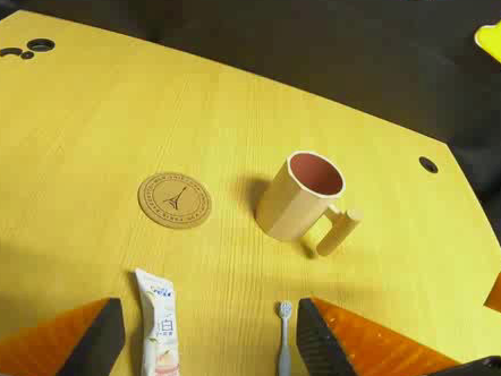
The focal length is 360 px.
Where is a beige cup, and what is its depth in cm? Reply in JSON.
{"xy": [302, 195], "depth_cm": 37.3}
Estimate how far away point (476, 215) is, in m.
0.61
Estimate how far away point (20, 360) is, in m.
0.08
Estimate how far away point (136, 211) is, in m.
0.40
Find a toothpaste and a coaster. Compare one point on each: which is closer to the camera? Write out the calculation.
Toothpaste: pixel (160, 322), depth: about 27.3 cm
Coaster: pixel (176, 201), depth: about 42.6 cm
Comparison: 27.3 < 42.6
Answer: toothpaste
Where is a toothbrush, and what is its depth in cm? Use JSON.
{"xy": [287, 308], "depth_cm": 34.8}
